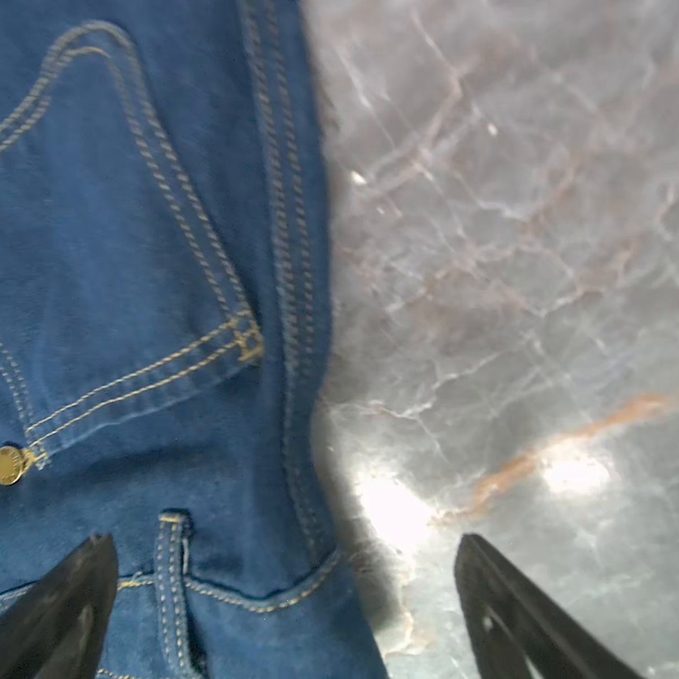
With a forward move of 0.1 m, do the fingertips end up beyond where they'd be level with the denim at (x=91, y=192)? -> yes
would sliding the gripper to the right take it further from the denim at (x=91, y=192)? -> yes
